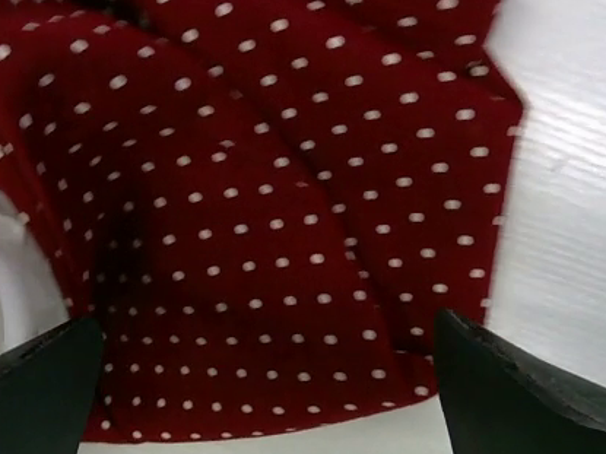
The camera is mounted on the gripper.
Report the depth value at the spot at (98, 302). (Unit: centimetres) Reply in plain English. Answer: 21.1 centimeters, roughly.
From the camera, how far is the spot at (186, 190)? (Unit: centimetres) Reply in plain English. Answer: Depth: 19.3 centimeters.
The spot at (424, 10) is how far from the camera? (Unit: centimetres) Reply in plain English. Answer: It's 17.3 centimeters away.
Depth comparison between the spot at (127, 397) and the spot at (351, 57): which is farther? Reply in plain English. Answer: The spot at (127, 397) is the more distant one.
What's the distance to the spot at (132, 291) from the camera position? (Unit: centimetres) Reply in plain English. Answer: I'd estimate 20.9 centimeters.
What's the z-distance of the spot at (555, 232) from the camera? (Unit: centimetres) Reply in plain English. Answer: The camera is 19.3 centimeters from the spot at (555, 232).
